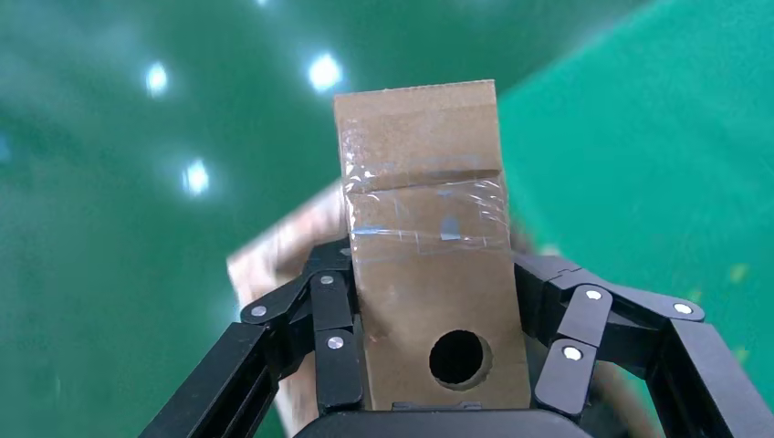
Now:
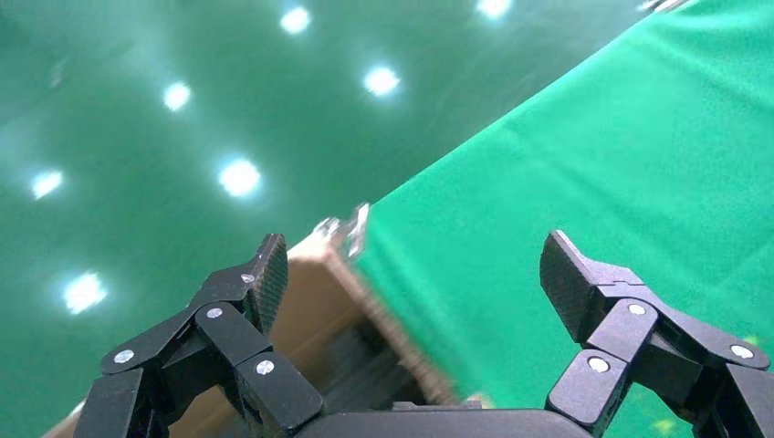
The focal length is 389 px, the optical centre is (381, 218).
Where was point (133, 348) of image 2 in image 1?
on the gripper
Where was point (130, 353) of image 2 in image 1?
on the gripper
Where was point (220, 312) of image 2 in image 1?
on the gripper
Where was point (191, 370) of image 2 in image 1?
on the gripper
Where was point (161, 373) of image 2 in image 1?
on the gripper
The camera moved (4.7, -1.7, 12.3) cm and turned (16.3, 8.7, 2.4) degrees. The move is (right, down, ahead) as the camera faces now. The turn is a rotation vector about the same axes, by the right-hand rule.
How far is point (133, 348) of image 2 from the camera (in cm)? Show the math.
In image 1: it moves with the camera, so can't triangulate
Estimated depth ≈ 9.6 cm
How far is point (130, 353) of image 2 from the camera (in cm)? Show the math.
In image 1: it moves with the camera, so can't triangulate
Estimated depth ≈ 9.4 cm
